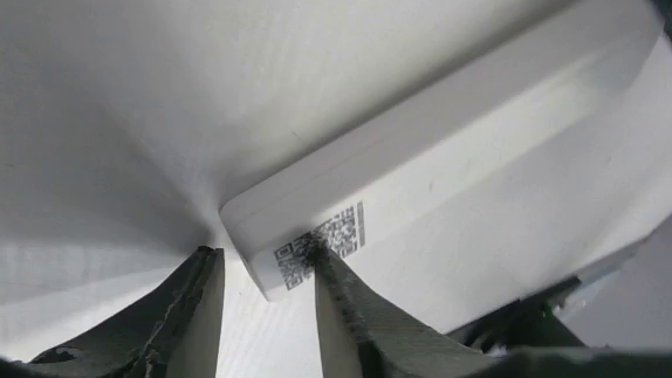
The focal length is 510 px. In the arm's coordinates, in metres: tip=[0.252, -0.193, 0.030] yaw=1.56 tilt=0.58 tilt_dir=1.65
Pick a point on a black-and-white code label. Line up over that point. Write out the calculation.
Black-and-white code label: at (337, 233)
Spot straight below the gripper: (269, 260)
Gap right in the picture: about 0.017 m
Gap up in the picture: about 0.011 m
Picture right, in the arm's axes = (cos(yaw), sin(yaw)) = (cos(1.56), sin(1.56)) = (0.011, 1.000)
Picture up, in the arm's axes = (-sin(yaw), cos(yaw)) = (-1.000, 0.011)
Move = gap right * picture right + gap up * picture up = 0.017 * (0.011, 1.000) + 0.011 * (-1.000, 0.011) = (-0.011, 0.017) m
Target = tip + move = (0.252, -0.193) + (-0.011, 0.017) = (0.241, -0.176) m
Length of the move = sqrt((-0.011)^2 + 0.017^2) = 0.02025 m
Lined up before moving (within 0.02 m)? 0.02025 >= 0.02, so no
